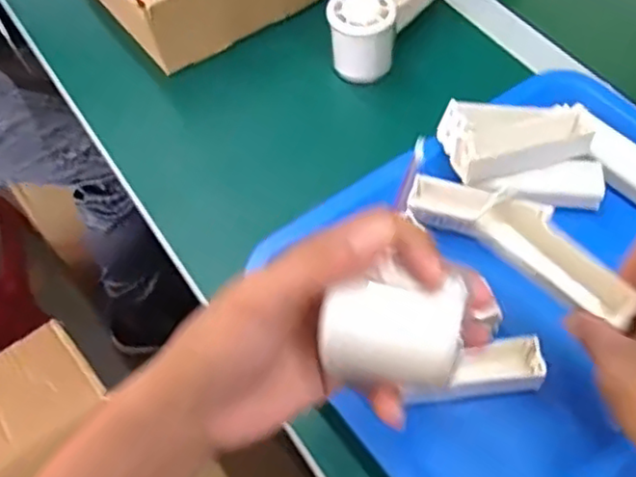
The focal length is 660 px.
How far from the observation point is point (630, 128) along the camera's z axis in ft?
1.650

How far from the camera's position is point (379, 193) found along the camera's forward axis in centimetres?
48.3

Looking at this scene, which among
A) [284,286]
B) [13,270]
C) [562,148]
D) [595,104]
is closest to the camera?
[284,286]

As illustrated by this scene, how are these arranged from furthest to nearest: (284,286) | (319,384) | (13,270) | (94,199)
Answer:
(13,270) → (94,199) → (319,384) → (284,286)

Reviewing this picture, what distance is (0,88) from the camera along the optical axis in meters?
0.929

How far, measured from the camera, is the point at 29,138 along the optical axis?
35.28 inches

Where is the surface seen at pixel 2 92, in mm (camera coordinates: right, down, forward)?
(-410, -190, 913)

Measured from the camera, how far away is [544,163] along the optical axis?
47.1cm

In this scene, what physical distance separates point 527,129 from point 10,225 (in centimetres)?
105.5

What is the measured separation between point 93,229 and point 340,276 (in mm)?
803

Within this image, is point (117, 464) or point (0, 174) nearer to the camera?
point (117, 464)

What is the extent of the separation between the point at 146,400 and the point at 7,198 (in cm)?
101.7

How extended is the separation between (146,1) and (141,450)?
1.253 feet

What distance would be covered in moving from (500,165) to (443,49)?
248 mm

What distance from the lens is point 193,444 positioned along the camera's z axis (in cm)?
31.0

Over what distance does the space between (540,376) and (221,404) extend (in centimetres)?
19.4

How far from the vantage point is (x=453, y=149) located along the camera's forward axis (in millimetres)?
477

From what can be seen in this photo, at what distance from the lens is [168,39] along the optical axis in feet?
1.926

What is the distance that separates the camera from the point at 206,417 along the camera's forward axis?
1.007 ft

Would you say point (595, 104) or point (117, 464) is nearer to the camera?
point (117, 464)

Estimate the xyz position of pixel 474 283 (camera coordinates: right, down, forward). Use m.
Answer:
(0.073, 0.021, 0.301)

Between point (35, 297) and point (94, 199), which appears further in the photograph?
point (35, 297)

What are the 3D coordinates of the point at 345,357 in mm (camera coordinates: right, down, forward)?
(12, 51, 281)
